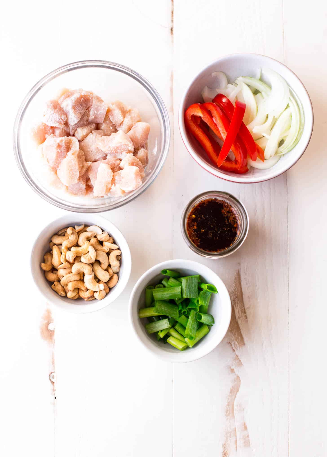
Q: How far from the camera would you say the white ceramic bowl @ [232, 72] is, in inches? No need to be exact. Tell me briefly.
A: Depth: 21 inches.
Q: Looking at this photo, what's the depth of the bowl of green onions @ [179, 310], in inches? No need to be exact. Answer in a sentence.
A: It's 21 inches away.
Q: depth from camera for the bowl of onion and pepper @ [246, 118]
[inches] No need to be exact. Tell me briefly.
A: Approximately 21 inches.
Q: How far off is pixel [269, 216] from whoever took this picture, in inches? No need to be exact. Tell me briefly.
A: Around 23 inches.
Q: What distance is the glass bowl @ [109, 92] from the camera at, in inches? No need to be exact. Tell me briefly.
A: Somewhere near 22 inches.
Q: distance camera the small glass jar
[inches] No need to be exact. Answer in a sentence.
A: It's roughly 22 inches from the lens.
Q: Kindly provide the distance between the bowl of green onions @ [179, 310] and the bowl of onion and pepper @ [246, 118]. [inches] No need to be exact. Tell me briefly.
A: 9 inches or so.
